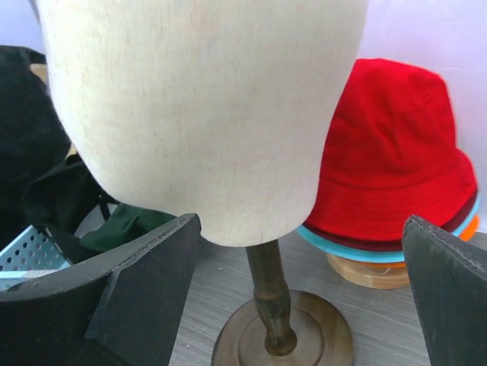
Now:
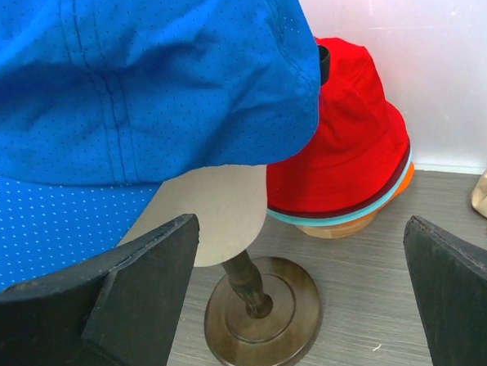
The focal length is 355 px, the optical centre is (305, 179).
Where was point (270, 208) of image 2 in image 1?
[308, 227]
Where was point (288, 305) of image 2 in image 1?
[314, 346]
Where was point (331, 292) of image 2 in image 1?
[364, 348]
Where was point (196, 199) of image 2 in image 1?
[237, 138]
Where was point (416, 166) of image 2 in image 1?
[480, 225]
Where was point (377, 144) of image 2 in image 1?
[442, 175]
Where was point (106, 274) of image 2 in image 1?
on the gripper
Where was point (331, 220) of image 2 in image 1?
[378, 255]
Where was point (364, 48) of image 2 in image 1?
[438, 75]
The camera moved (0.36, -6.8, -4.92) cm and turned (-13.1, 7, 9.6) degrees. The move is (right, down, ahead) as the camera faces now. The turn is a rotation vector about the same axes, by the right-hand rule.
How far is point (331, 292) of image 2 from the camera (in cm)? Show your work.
Same point in image 1: (364, 348)
Lens distortion: small
With the camera's turn undone = (364, 348) rotated by (13.1, -7, -9.6) degrees = (336, 248)
Disparity in y = 248 - 292 = -44 px
Pixels from centre = 248 - 179 = 69 px
Depth = (focal length * move down - pixels from centre * move ahead) / disparity = (355 * (-6.8) - 69 * (-4.92)) / (-44) = (-2414 - (-339.48)) / (-44) = -2074.52 / (-44) = 47.1 cm
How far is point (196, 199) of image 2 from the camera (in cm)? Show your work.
Same point in image 1: (237, 138)
Lens distortion: small
With the camera's turn undone = (237, 138) rotated by (13.1, -7, -9.6) degrees = (172, 67)
Disparity in y = 67 - 199 = -132 px
Pixels from centre = 67 - 179 = -112 px
Depth = (focal length * move down - pixels from centre * move ahead) / disparity = (355 * (-6.8) - (-112) * (-4.92)) / (-132) = (-2414 - 551.04) / (-132) = -2965.04 / (-132) = 22.5 cm
